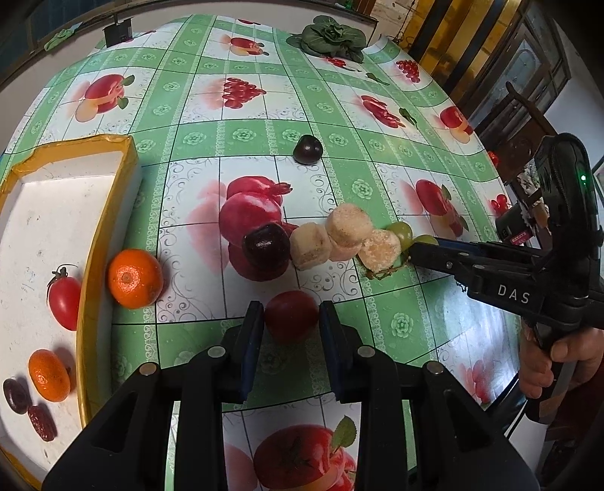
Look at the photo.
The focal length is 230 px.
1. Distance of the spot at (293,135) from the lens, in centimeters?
21.7 cm
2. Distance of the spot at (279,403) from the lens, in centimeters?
11.8 cm
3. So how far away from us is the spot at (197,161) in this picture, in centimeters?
18.0 cm
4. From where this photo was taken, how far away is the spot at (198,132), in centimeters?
19.7 cm
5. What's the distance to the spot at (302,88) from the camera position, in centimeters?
27.3 cm
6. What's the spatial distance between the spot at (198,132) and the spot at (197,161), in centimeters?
4.5 cm
